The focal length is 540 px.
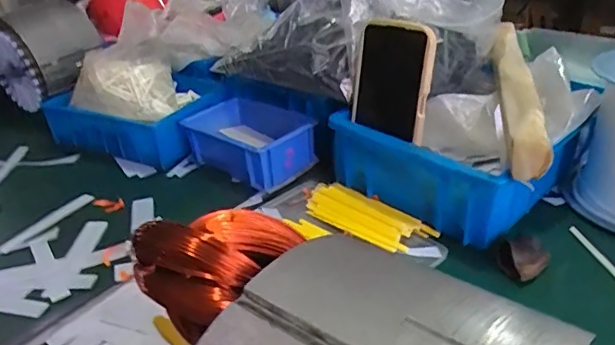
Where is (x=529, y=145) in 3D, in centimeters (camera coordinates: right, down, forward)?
(17.5, -2.1, 42.7)

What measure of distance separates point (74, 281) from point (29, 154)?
29.7 centimetres

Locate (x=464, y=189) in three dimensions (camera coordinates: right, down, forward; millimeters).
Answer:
(140, 15, 483)

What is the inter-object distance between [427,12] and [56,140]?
491 millimetres

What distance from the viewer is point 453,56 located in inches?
24.59

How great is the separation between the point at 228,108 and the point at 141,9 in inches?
7.15

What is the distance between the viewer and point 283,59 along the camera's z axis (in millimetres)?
606

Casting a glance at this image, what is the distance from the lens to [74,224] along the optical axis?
1.855ft

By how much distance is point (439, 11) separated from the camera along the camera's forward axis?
21.45 inches

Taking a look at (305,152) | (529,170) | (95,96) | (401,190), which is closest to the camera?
(529,170)

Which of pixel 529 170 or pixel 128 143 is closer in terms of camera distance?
pixel 529 170

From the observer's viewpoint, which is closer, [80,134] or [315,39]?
[315,39]

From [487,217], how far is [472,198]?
21 mm

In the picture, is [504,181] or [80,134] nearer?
[504,181]

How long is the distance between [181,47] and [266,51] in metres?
0.17

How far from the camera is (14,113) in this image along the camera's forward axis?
84.2 cm

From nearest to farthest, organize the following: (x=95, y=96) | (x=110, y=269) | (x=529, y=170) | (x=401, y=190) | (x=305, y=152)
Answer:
(x=529, y=170) → (x=110, y=269) → (x=401, y=190) → (x=305, y=152) → (x=95, y=96)

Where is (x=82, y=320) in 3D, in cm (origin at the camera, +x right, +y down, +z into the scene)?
(-18.4, 12.2, 44.4)

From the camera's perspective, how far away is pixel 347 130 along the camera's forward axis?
1.795 ft

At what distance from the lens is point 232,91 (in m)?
0.69

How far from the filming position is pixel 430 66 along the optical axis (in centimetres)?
50.9

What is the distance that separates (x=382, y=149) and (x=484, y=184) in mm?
117

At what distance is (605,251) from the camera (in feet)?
1.69
